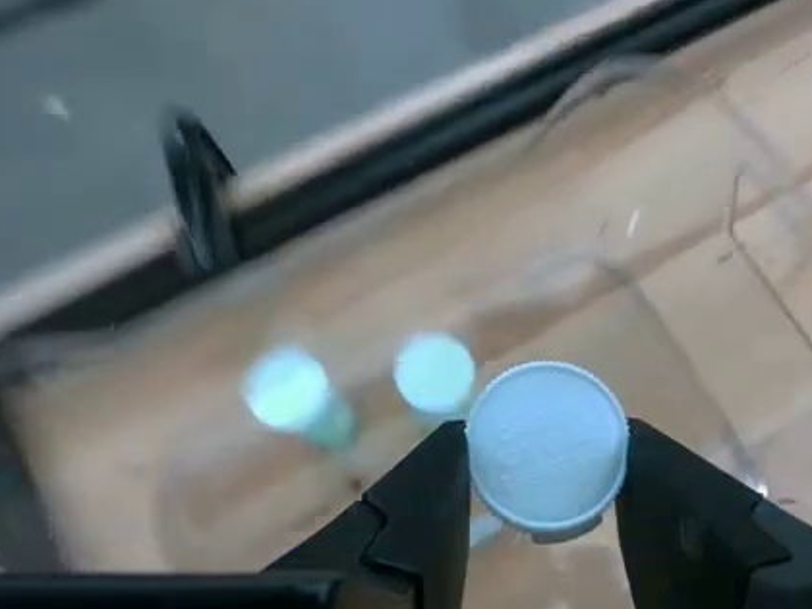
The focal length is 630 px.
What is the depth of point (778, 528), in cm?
6.8
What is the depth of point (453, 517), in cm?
8.6
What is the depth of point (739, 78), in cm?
32.2
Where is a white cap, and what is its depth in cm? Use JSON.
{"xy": [548, 418], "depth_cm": 9.8}
